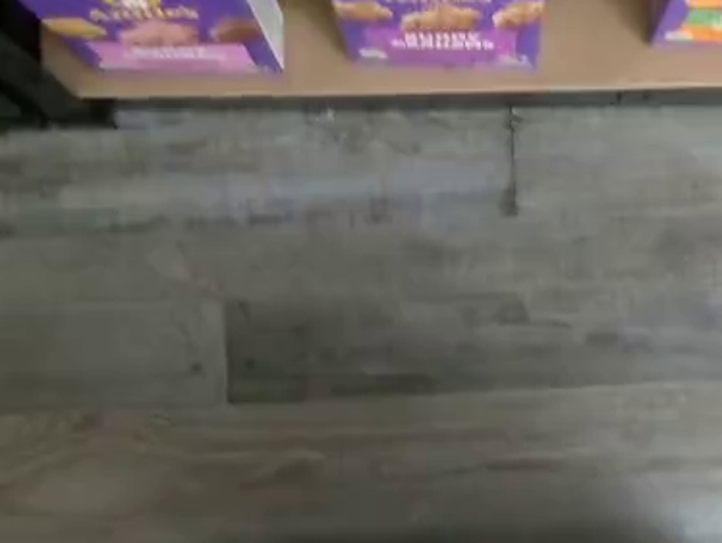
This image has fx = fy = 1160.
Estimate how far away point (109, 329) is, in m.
0.94
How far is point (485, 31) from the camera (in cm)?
80.2
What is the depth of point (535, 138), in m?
0.95
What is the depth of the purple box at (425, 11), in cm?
76.0
